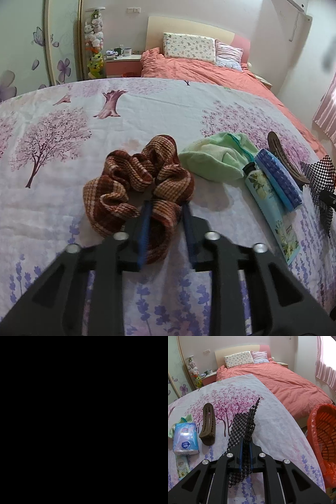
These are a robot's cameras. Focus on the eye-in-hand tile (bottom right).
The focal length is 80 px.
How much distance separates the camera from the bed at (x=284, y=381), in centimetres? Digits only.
85
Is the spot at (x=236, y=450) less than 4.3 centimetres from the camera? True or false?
False
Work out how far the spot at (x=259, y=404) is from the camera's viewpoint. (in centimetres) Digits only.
19
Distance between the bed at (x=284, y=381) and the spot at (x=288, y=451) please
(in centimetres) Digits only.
98
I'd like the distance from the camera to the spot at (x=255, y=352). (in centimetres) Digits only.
149
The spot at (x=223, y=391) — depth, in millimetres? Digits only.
250
